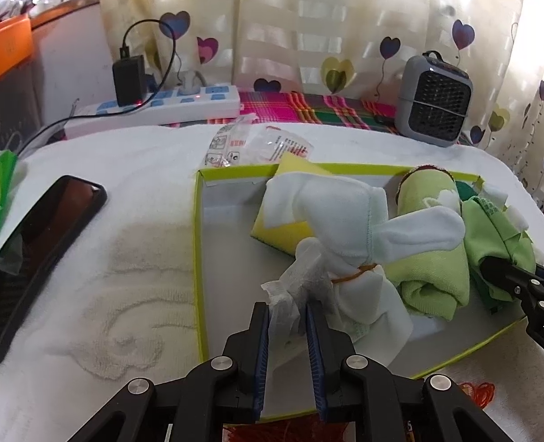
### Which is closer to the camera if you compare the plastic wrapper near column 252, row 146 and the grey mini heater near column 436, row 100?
the plastic wrapper

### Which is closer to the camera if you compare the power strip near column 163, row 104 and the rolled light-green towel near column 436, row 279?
the rolled light-green towel

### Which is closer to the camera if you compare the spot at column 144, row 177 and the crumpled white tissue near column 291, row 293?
the crumpled white tissue near column 291, row 293

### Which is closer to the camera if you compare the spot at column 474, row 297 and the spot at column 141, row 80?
the spot at column 474, row 297

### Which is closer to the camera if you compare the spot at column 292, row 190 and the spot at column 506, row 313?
the spot at column 292, row 190

